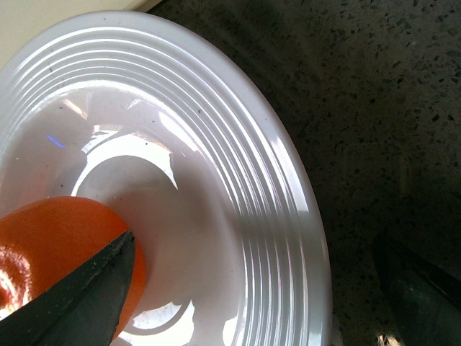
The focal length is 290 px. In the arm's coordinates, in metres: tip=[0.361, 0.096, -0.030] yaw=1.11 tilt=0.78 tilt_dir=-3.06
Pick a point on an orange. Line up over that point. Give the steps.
Orange: at (50, 236)
Going straight down, the gripper lands at: (253, 240)
Gap right in the picture ≈ -0.074 m
Gap up in the picture ≈ -0.001 m
Picture right, in the arm's axes = (cos(yaw), sin(yaw)) = (cos(1.11), sin(1.11)) = (0.445, 0.896)
Picture up, in the arm's axes = (-sin(yaw), cos(yaw)) = (-0.896, 0.445)
Move = gap right × picture right + gap up × picture up = -0.074 × (0.445, 0.896) + (-0.001) × (-0.896, 0.445) = (-0.032, -0.067) m
Goal = tip + move = (0.361, 0.096) + (-0.032, -0.067) = (0.329, 0.029) m
Distance to move = √((-0.032)² + (-0.067)²) = 0.074 m
Lined up before moving (within 0.02 m)? 0.074 ≥ 0.02, so no
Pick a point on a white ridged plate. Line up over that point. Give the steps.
White ridged plate: at (127, 114)
Going straight down, the gripper lands at: (253, 240)
Gap right in the picture ≈ -0.063 m
Gap up in the picture ≈ 0.053 m
Picture right, in the arm's axes = (cos(yaw), sin(yaw)) = (cos(1.11), sin(1.11)) = (0.445, 0.896)
Picture up, in the arm's axes = (-sin(yaw), cos(yaw)) = (-0.896, 0.445)
Move = gap right × picture right + gap up × picture up = -0.063 × (0.445, 0.896) + 0.053 × (-0.896, 0.445) = (-0.076, -0.033) m
Goal = tip + move = (0.361, 0.096) + (-0.076, -0.033) = (0.285, 0.063) m
Distance to move = √((-0.076)² + (-0.033)²) = 0.083 m
Lined up before moving (within 0.02 m)? 0.083 ≥ 0.02, so no
